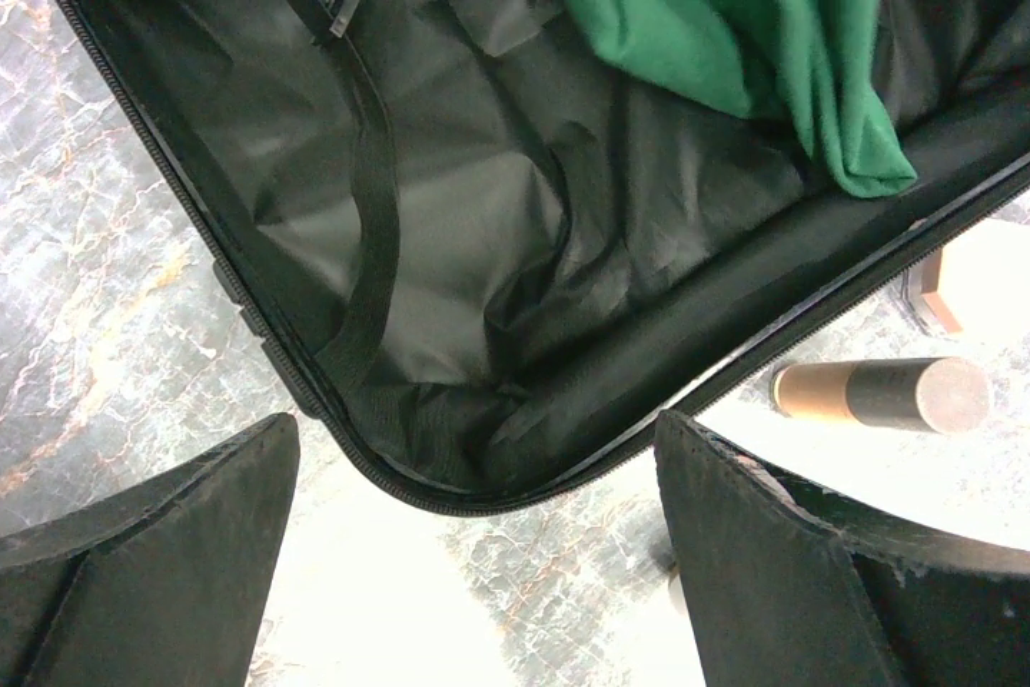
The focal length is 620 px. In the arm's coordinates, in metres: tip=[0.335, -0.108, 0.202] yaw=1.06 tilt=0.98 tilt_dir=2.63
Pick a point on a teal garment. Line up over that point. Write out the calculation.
Teal garment: pixel (764, 57)
Spot straight below the gripper: (475, 414)
Offset right in the picture ≈ 0.133 m
Offset up in the picture ≈ 0.160 m
Picture right, in the arm's axes = (cos(yaw), sin(yaw)) = (cos(1.06), sin(1.06)) = (0.489, 0.872)
Picture up, in the arm's axes = (-sin(yaw), cos(yaw)) = (-0.872, 0.489)
Move = offset right × picture right + offset up × picture up = 0.133 × (0.489, 0.872) + 0.160 × (-0.872, 0.489) = (-0.074, 0.194) m
Target = tip + move = (0.335, -0.108) + (-0.074, 0.194) = (0.261, 0.086) m
Length of the move = √((-0.074)² + 0.194²) = 0.208 m
Lined up already (within 0.02 m)? 0.208 ≥ 0.02, so no
